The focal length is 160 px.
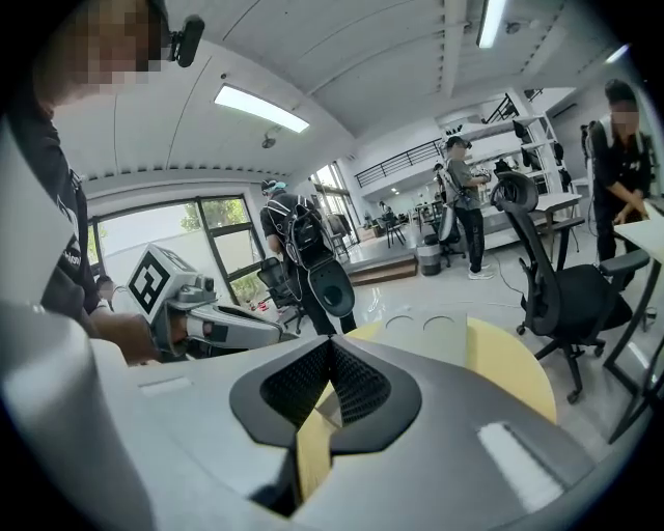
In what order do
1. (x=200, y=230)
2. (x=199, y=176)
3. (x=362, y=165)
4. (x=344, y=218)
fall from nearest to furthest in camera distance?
(x=199, y=176)
(x=200, y=230)
(x=344, y=218)
(x=362, y=165)

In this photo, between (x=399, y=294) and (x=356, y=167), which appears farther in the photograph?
(x=356, y=167)

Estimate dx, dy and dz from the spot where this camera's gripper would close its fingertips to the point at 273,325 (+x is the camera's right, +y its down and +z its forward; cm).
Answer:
(-6.3, 2.4, 6.3)

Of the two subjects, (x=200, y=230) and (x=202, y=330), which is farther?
(x=200, y=230)

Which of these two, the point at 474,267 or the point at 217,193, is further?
the point at 217,193

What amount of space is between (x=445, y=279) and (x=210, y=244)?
11.951 ft

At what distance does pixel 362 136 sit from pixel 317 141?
0.88 metres

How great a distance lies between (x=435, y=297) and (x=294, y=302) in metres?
1.89

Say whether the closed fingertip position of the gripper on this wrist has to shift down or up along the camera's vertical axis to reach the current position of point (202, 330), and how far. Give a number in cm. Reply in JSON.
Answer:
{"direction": "down", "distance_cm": 2.1}

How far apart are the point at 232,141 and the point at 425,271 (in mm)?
3480

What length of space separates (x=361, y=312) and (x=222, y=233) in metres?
2.68

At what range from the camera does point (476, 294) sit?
131.4 cm

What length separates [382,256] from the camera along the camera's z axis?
342.4 cm

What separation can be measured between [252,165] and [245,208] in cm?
88.4

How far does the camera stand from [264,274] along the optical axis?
242.5 centimetres

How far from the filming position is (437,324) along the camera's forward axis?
34.3 centimetres

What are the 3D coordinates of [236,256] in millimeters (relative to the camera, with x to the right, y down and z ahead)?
(-1822, -62, 2663)

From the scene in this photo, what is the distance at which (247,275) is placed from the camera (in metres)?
2.75

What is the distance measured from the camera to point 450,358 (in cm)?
23.7

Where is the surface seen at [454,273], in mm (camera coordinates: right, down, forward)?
(1718, 188, 1886)

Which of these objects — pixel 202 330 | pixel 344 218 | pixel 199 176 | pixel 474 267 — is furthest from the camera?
pixel 344 218

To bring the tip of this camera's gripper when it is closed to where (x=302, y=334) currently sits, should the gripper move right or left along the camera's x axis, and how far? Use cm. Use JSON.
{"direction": "left", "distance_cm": 40.3}

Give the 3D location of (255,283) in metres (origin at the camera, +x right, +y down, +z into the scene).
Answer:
(-1.521, 0.464, 2.872)

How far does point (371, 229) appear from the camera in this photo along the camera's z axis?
583.9 centimetres

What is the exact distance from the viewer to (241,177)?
2.53 m

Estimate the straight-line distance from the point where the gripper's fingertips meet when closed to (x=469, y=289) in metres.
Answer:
2.07

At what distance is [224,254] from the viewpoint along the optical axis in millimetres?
2461
